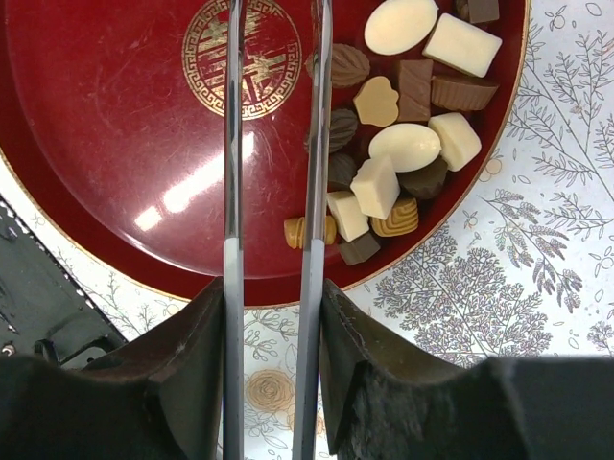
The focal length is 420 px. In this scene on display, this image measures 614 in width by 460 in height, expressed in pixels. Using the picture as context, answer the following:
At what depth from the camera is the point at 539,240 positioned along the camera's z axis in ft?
0.936

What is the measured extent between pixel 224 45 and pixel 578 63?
0.208 m

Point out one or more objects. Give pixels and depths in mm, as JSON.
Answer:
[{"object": "chocolate", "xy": [406, 145], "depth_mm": 244}, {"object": "red plate", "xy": [105, 144], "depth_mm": 253}]

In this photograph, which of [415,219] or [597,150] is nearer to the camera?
[415,219]

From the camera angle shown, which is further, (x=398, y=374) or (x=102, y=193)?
(x=102, y=193)

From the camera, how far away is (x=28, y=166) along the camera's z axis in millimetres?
241

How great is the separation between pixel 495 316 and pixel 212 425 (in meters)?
0.254

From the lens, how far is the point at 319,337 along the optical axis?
12.4 centimetres

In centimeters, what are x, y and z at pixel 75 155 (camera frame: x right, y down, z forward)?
(-14.8, -4.8, 25.4)

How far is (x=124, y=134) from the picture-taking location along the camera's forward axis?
0.251 metres

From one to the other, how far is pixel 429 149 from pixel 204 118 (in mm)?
134

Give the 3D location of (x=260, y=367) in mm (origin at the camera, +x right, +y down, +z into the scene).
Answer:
(-35, 103, 306)

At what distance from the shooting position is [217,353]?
10.5 centimetres

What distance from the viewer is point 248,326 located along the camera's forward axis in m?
0.296

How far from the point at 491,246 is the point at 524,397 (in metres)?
0.273

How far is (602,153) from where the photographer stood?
0.887ft

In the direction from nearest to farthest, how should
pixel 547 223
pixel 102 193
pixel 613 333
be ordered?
pixel 102 193
pixel 547 223
pixel 613 333

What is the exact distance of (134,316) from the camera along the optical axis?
292 mm
